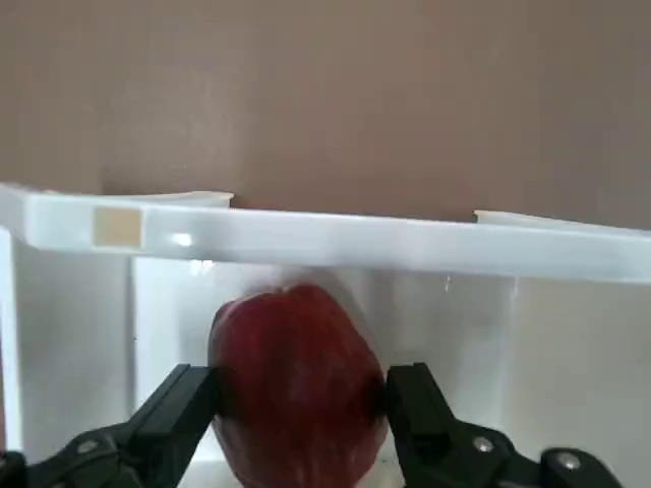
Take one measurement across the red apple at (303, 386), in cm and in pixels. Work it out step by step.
Physical size: about 5.2 cm
Edges: (224, 392), (382, 382)
Size in pixels = sqrt((382 - 224)^2 + (392 - 382)^2) = 158 px
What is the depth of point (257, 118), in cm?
18.3
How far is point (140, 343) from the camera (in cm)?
19.4
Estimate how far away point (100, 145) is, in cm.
17.9
